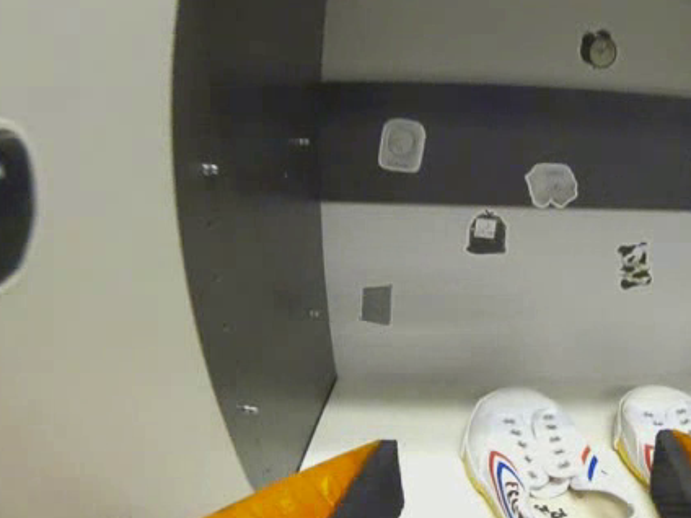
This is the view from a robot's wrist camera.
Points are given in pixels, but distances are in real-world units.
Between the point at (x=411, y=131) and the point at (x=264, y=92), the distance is 170 millimeters.
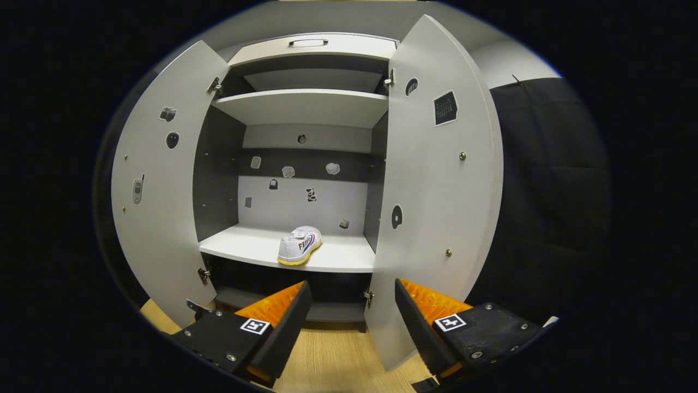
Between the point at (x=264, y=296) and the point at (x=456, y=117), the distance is 592 millimeters.
